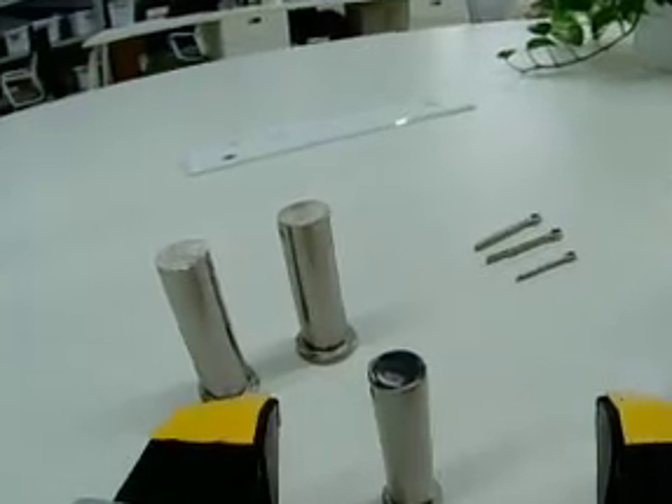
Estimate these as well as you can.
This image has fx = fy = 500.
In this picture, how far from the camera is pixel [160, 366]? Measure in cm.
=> Pixel [160, 366] sits about 21.2 cm away.
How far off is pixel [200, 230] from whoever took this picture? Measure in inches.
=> That's 12.5 in.
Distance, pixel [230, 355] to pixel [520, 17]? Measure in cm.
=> That's roughly 167.1 cm.
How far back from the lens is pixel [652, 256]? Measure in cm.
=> That's 23.3 cm.
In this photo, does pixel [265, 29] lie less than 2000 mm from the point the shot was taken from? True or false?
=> false
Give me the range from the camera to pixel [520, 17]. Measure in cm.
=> About 147.1 cm from the camera.
